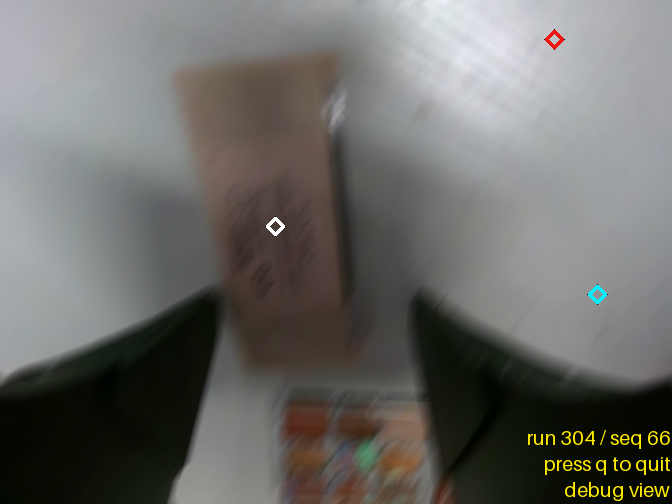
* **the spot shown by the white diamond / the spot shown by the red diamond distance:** 4 inches
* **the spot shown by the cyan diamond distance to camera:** 6 inches
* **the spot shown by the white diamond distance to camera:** 5 inches
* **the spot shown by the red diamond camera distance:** 4 inches
